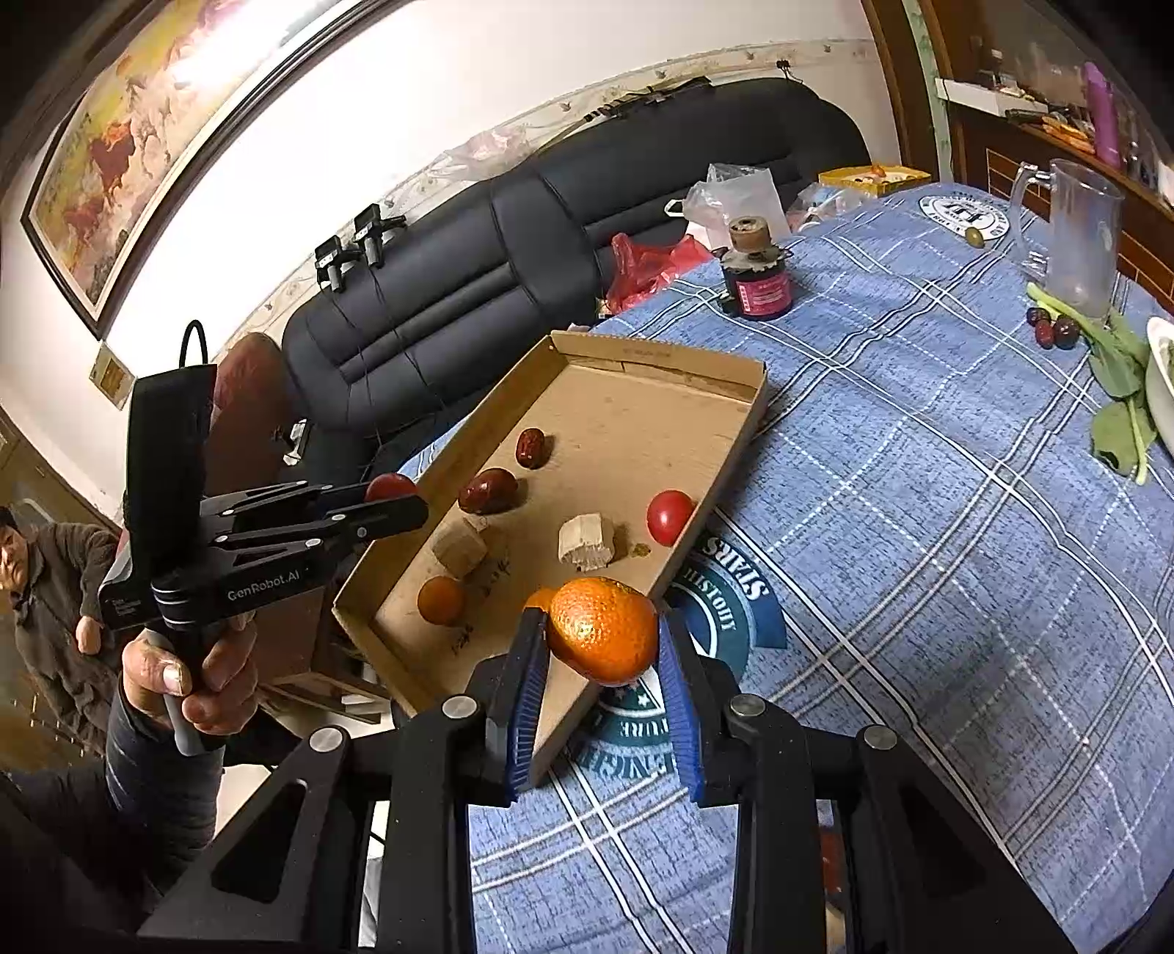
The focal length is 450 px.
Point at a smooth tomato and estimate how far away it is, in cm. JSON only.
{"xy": [670, 508], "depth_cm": 25.2}
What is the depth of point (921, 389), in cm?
25.2
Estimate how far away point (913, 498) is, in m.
0.22
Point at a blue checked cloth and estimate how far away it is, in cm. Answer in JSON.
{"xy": [976, 588], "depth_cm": 17.7}
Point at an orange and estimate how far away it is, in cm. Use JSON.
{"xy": [601, 630], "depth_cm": 11.1}
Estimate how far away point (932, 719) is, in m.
0.16
